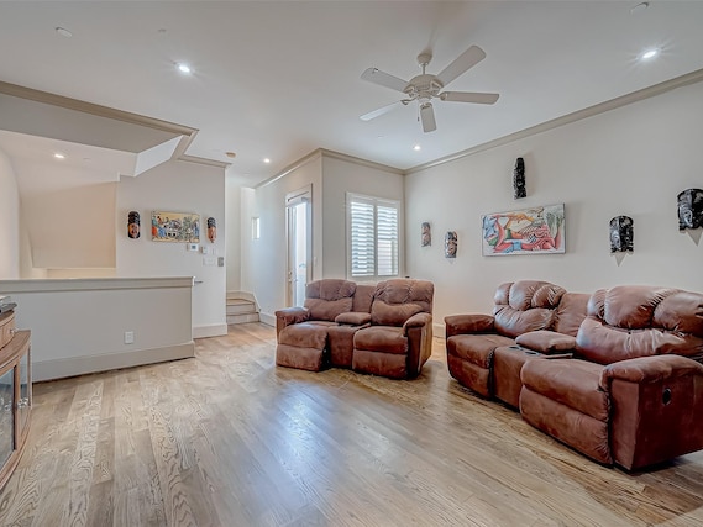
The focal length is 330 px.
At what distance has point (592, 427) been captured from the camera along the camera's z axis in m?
1.95

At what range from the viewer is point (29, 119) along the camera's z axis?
3341 mm

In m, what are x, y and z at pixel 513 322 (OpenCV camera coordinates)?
(1.61, 0.59, 3.22)

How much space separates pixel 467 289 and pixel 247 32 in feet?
13.8

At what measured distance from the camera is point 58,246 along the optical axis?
4.82 m

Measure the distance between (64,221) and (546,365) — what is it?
6.15 m

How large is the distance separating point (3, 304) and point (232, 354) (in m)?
2.34

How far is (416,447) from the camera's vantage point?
7.13ft

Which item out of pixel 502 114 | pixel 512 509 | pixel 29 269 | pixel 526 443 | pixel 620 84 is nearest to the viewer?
pixel 512 509

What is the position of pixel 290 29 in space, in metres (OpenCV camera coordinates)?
(-0.45, -1.74, 2.45)

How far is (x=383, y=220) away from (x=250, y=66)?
3403mm

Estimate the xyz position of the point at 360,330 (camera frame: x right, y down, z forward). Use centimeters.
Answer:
(10, 77, 378)

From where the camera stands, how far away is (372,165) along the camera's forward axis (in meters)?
5.62

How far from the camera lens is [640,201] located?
3.36 meters

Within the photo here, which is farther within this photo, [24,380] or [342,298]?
[342,298]

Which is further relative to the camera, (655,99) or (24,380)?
(655,99)

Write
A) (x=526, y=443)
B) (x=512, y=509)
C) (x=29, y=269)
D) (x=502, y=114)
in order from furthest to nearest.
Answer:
(x=29, y=269)
(x=502, y=114)
(x=526, y=443)
(x=512, y=509)

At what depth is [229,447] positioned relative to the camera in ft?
7.22

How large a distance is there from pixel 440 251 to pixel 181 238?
4189 mm

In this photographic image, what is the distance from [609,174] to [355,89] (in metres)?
2.94

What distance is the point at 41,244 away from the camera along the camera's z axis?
4718 mm

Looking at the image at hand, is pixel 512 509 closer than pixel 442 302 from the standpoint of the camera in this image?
Yes

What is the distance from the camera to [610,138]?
356 centimetres
